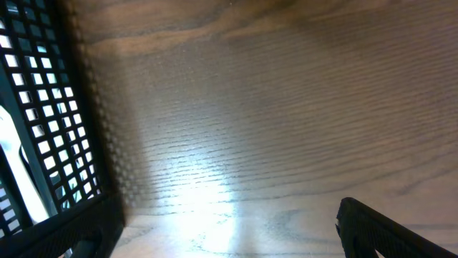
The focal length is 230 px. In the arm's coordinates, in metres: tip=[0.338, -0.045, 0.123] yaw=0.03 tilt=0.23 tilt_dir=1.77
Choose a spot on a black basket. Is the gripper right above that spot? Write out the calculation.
Black basket: pixel (44, 99)
Spot straight below the gripper: (232, 135)
Error right in the image ≈ -0.143 m
Error up in the image ≈ 0.038 m
Image right, in the arm's axes = (cos(yaw), sin(yaw)) = (cos(0.03), sin(0.03)) = (1.000, 0.030)
Image up, in the arm's axes = (-sin(yaw), cos(yaw)) = (-0.030, 1.000)
Move = error right * image right + error up * image up = -0.143 * (1.000, 0.030) + 0.038 * (-0.030, 1.000) = (-0.144, 0.034) m
New position = tip + move = (0.338, -0.045) + (-0.144, 0.034) = (0.194, -0.011) m
Length of the move = sqrt((-0.144)^2 + 0.034^2) = 0.148 m
Lined up (within 0.02 m)? 0.148 >= 0.02, so no
